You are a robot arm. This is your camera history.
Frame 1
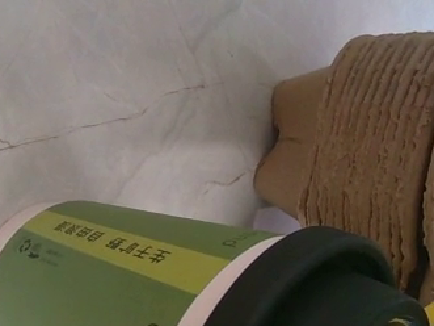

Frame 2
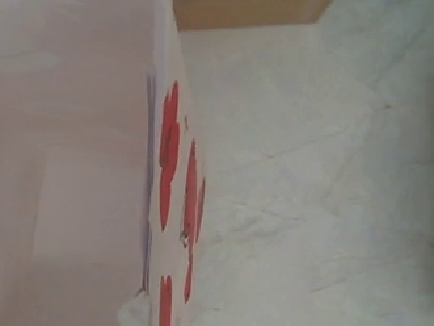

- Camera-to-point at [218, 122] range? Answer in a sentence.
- That's 37.8 centimeters.
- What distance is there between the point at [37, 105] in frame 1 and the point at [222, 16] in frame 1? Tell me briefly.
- About 10.1 centimeters apart.
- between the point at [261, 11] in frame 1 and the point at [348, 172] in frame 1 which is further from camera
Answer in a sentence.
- The point at [261, 11] in frame 1 is more distant.
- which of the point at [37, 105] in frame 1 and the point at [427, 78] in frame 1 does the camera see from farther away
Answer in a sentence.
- That would be the point at [427, 78] in frame 1.
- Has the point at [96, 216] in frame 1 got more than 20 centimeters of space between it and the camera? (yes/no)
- No
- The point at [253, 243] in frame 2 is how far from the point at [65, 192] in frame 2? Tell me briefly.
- Best guess: 13.7 centimeters.
